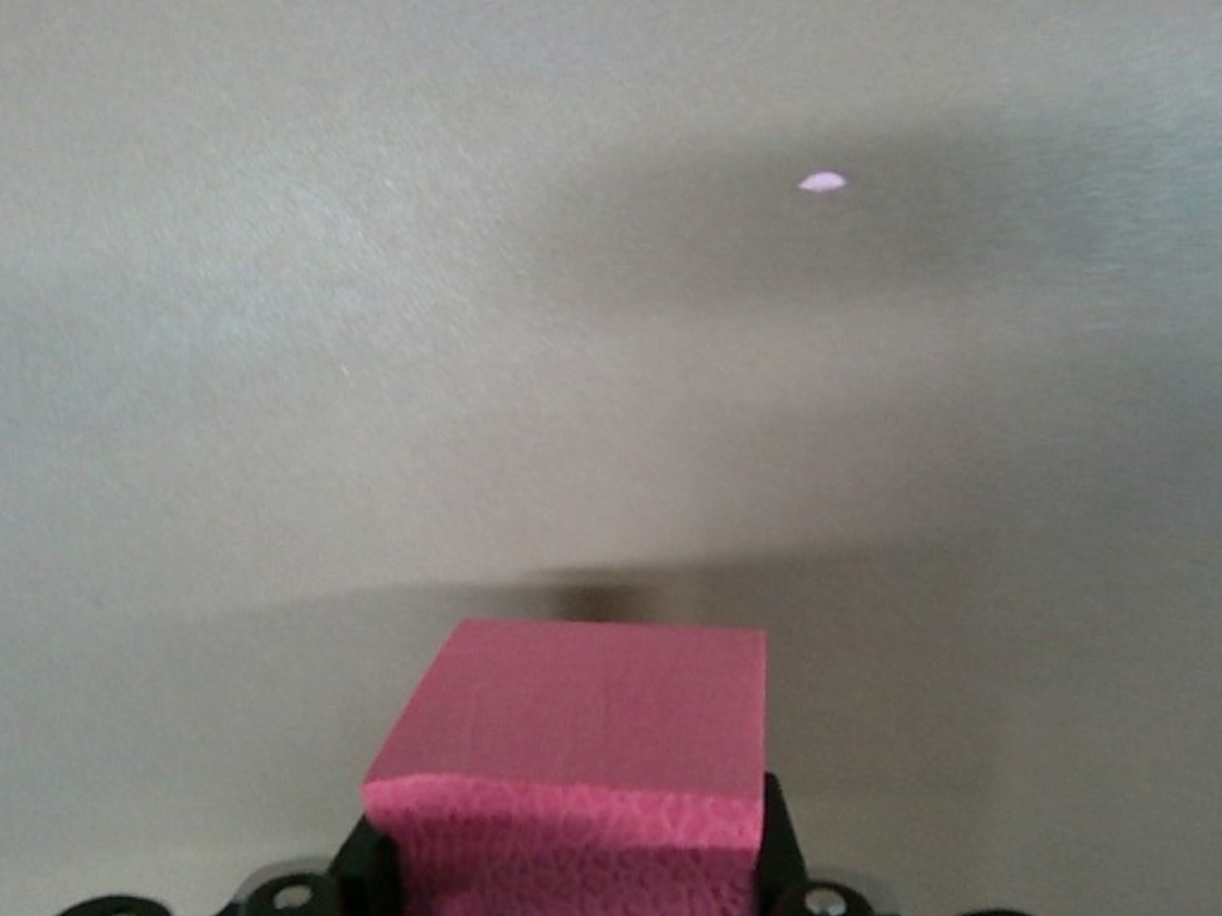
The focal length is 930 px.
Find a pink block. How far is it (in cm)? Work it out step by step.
Position in the image: (563, 785)
Edges: (398, 840), (759, 840)
Apparent span = 759 - 398 = 361 px
Actual span ≈ 5.2 cm
Distance = focal length × actual span / apparent span = 930 × 5.2 / 361 = 13.4 cm
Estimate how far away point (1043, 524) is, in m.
0.21
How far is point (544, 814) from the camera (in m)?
0.13
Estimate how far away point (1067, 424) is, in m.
0.20
